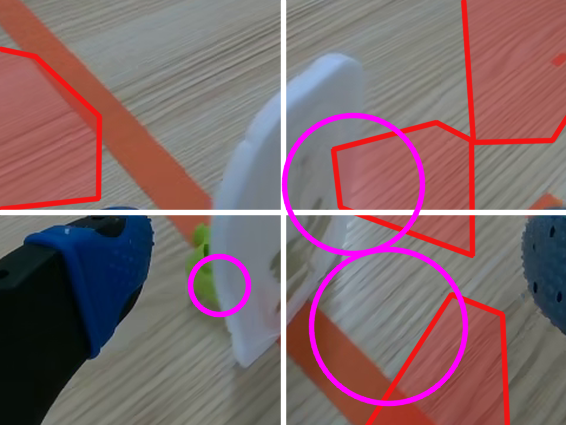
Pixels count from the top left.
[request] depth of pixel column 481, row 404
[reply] 151 millimeters.
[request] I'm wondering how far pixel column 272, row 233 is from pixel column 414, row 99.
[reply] 154 millimeters.
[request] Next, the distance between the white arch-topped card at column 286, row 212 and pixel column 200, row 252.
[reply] 60 millimeters.
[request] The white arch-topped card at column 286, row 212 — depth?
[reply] 116 millimeters.
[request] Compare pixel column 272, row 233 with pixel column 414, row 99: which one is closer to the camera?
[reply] Pixel column 272, row 233.
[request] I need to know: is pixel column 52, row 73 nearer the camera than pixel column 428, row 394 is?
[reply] No.
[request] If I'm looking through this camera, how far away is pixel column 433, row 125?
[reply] 225 millimeters.
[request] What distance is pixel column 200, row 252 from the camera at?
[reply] 166 millimeters.
